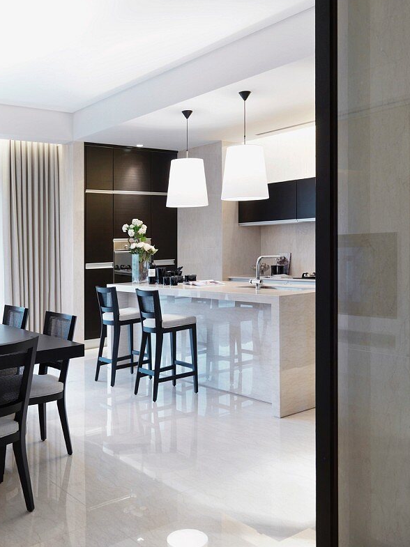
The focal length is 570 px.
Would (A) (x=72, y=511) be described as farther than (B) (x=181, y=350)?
No

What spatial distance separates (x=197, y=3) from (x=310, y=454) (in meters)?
3.08

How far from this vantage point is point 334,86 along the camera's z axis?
2.06 metres

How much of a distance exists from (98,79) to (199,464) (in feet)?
13.1

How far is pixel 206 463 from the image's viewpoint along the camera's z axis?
10.7 ft

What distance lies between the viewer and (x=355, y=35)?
80.0 inches

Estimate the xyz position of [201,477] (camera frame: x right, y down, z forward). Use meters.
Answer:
(-0.02, 1.11, 3.04)

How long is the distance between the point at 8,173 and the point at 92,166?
1.00 meters

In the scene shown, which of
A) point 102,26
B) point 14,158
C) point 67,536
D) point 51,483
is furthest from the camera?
point 14,158

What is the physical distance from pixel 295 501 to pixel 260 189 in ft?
9.41

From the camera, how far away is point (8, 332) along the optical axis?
347 cm

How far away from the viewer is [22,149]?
698 centimetres

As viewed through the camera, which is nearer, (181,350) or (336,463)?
(336,463)

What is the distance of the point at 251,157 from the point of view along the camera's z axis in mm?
4989

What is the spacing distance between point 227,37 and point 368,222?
320cm

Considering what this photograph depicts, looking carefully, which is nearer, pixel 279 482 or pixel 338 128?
pixel 338 128

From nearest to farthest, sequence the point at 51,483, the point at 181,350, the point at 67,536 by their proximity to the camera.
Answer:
1. the point at 67,536
2. the point at 51,483
3. the point at 181,350

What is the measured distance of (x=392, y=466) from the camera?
6.27 feet

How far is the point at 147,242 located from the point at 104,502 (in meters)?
5.05

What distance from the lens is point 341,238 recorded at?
2.07 metres

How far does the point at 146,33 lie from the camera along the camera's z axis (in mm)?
4524

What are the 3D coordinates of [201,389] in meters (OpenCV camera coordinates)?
(-0.03, 1.05, 5.08)

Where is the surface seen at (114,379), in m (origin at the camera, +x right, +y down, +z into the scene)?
(-0.83, 0.97, 5.12)
